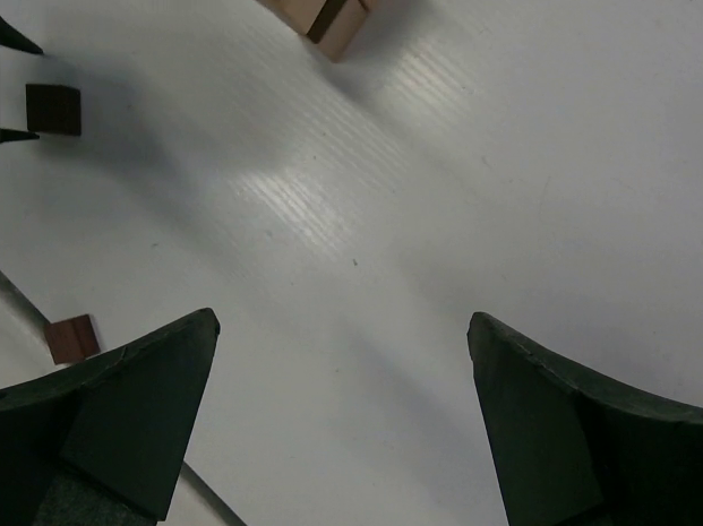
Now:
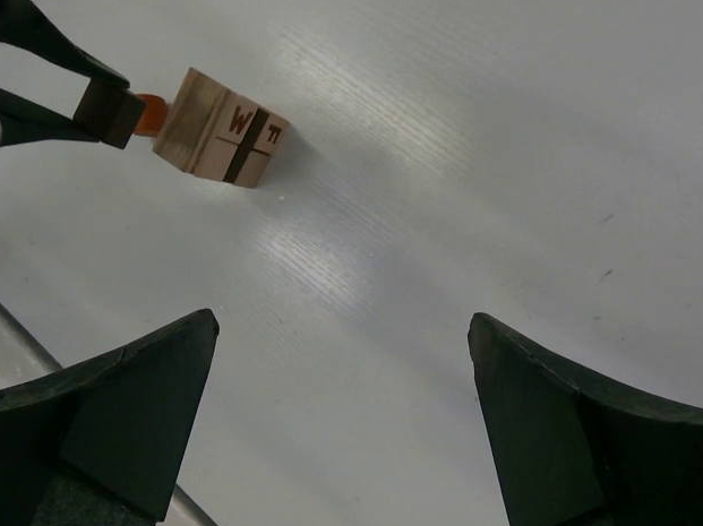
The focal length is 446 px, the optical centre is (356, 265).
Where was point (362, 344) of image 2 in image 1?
[477, 304]
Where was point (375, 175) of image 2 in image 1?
[535, 58]
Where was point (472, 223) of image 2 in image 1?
[681, 144]
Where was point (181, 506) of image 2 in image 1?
[188, 489]
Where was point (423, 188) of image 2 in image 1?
[612, 83]
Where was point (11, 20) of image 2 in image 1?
moved
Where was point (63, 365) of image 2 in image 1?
[28, 296]
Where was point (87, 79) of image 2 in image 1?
out of view
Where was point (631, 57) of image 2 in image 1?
out of view
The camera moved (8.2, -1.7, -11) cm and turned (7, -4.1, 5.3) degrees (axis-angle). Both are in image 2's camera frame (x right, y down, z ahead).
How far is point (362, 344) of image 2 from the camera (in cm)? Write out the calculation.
In image 1: (477, 304)
Lens distortion: small
Corrected for the turn = (477, 304) rotated by (-7, 4.1, -5.3) degrees = (520, 348)
Disparity in x = 520 - 362 = 158 px
Pixels from centre = 520 - 356 = 164 px
Depth = (focal length * move right - pixels from centre * move ahead) / disparity = (446 * 8.2 - 164 * (-11)) / 158 = (3657.2 - (-1804)) / 158 = 5461.2 / 158 = 34.6 cm
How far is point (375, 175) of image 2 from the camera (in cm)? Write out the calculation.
In image 1: (535, 58)
Lens distortion: small
Corrected for the turn = (535, 58) rotated by (-7, 4.1, -5.3) degrees = (546, 100)
Disparity in x = 546 - 375 = 171 px
Pixels from centre = 546 - 356 = 190 px
Depth = (focal length * move right - pixels from centre * move ahead) / disparity = (446 * 8.2 - 190 * (-11)) / 171 = (3657.2 - (-2090)) / 171 = 5747.2 / 171 = 33.6 cm
